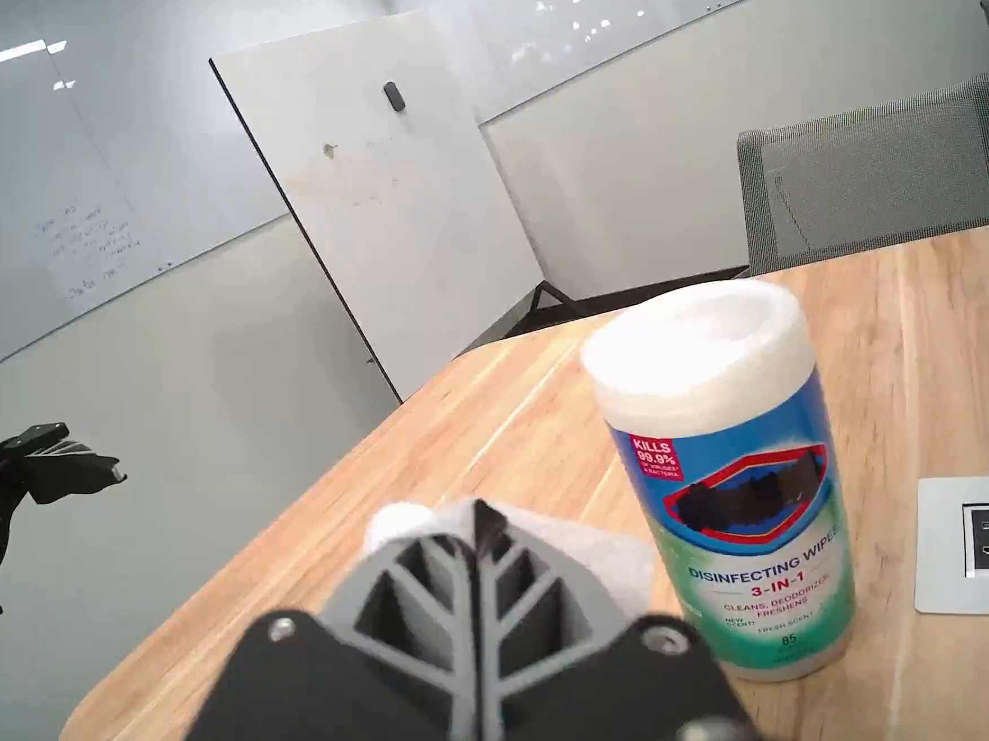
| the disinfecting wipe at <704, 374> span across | 9.4 cm |
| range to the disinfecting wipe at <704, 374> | 22.0 cm |
